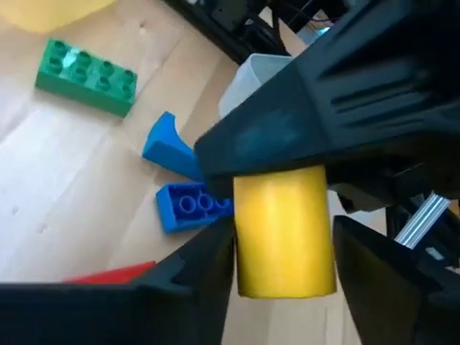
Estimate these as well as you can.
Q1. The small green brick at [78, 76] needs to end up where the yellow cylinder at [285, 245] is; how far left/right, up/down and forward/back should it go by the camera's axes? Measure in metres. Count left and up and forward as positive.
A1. -0.129, -0.089, -0.128

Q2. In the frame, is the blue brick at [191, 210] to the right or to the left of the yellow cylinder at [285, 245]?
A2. left

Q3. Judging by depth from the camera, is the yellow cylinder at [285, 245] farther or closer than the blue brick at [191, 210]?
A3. closer

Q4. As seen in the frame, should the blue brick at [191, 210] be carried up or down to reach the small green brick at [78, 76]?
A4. up

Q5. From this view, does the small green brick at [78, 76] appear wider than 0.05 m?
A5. no

